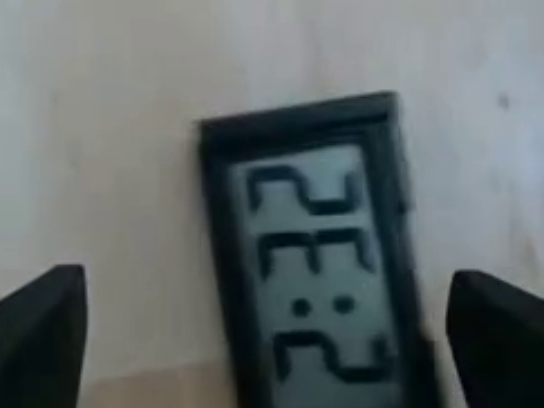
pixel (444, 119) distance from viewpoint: 5.4 in
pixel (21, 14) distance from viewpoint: 5.5 in
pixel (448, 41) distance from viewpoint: 5.5 in
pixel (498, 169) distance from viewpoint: 5.4 in
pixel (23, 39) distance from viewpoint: 5.5 in
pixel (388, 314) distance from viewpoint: 4.8 in
